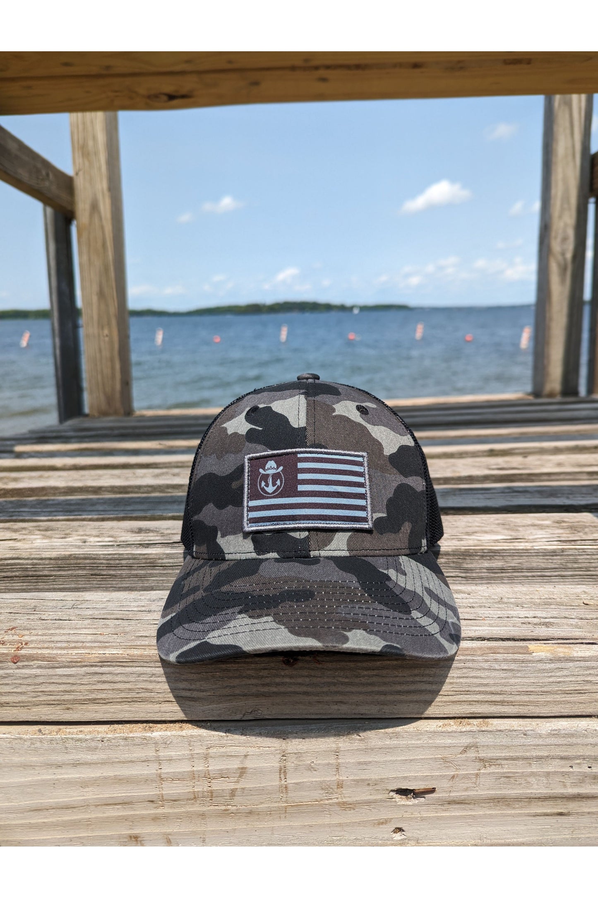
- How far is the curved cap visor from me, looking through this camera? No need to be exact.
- 42 centimeters
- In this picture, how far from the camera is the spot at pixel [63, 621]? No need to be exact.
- 52 centimeters
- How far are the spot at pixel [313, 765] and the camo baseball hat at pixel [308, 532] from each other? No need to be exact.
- 14 centimeters
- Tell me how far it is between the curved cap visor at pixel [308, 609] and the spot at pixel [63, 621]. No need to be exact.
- 20 centimeters
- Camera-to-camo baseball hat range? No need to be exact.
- 48 centimeters
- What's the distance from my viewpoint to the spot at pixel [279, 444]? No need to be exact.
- 52 centimeters
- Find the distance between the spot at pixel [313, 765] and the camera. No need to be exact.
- 45 centimeters
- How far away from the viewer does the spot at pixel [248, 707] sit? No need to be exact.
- 46 centimeters
